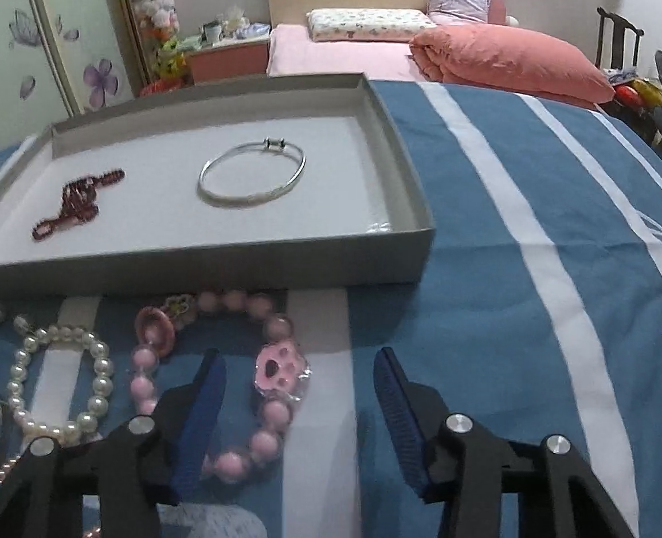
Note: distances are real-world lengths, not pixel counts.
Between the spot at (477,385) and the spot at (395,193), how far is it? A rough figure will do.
11cm

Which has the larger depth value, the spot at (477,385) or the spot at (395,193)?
The spot at (395,193)

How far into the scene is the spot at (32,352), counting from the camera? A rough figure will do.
13cm

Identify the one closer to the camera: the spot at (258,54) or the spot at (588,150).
The spot at (588,150)

